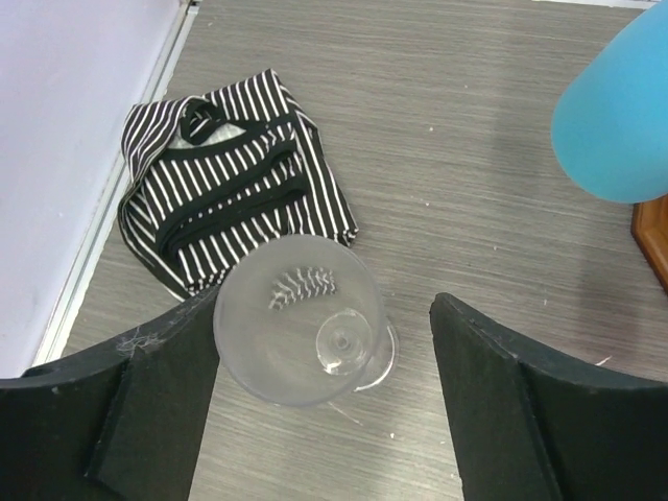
1. How far ahead of your fingertips is the striped cloth at (231, 174), counting only the way the gripper faces?
1. 5.0 cm 2. 2.5 cm 3. 10.0 cm 4. 20.2 cm
4
2. Does the striped cloth at (231, 174) appear on the left or right relative to the tool tip?
1. left 2. right
1
